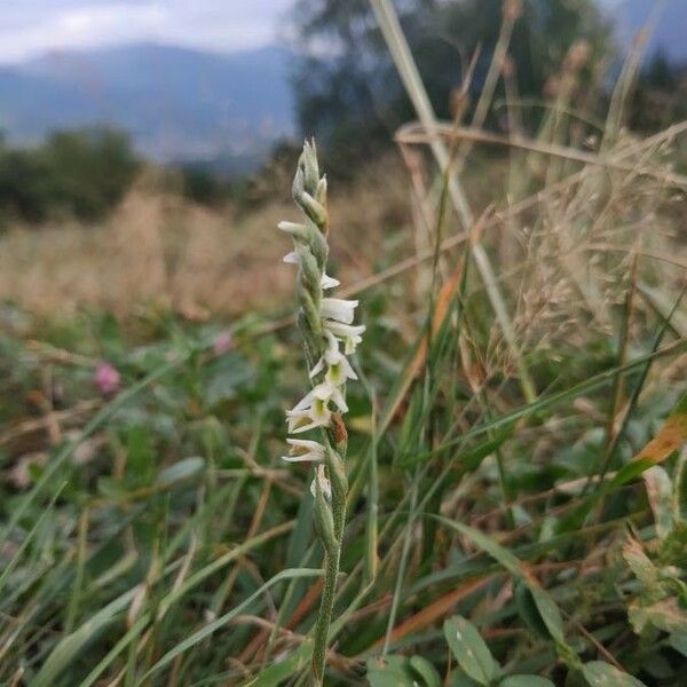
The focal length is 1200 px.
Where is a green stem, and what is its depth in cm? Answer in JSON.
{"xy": [325, 613], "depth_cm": 23.1}
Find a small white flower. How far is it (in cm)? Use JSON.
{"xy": [315, 409], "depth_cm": 21.4}
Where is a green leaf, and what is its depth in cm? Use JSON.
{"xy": [226, 618], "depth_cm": 26.2}
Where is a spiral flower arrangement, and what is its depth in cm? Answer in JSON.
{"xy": [325, 379], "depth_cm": 21.4}
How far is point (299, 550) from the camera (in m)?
0.325
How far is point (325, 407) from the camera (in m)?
0.214
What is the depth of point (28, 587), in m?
0.351
